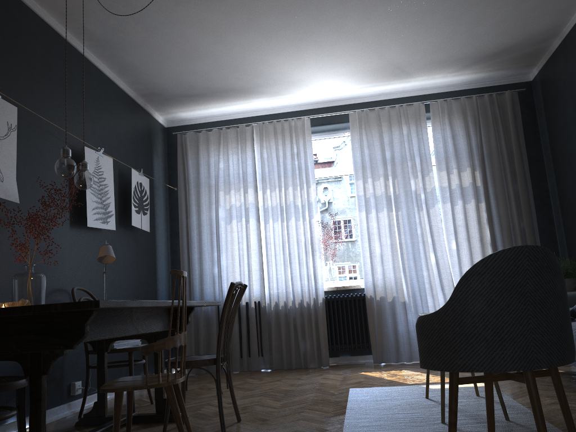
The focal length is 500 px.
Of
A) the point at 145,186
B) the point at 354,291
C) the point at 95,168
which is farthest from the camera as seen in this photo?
the point at 354,291

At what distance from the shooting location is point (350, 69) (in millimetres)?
5106

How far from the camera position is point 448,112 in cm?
548

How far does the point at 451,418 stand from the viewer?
197cm

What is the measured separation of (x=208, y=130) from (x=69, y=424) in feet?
11.8

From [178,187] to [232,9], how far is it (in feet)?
7.87

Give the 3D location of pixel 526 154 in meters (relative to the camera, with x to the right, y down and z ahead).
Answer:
(2.55, -0.74, 5.32)

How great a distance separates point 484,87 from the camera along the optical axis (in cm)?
565

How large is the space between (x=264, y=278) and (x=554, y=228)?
3.15 m

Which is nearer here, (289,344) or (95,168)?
(95,168)

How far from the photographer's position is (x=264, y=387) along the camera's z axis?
418cm

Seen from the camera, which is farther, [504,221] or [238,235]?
[238,235]

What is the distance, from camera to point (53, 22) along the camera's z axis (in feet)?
12.8

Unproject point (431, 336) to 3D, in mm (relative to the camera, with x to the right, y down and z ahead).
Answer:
(578, 453, 2005)

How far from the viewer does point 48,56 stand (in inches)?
151

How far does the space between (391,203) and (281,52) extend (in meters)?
1.95

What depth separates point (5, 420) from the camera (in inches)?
119

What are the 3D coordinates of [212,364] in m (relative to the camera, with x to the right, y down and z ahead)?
(-0.42, 0.78, 2.75)

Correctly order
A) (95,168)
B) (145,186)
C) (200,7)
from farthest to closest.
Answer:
(145,186) > (95,168) > (200,7)

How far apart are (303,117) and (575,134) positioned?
273 cm

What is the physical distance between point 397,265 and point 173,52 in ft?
10.0

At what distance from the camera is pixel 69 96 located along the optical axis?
13.3 ft

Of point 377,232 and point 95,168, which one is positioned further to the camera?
point 377,232
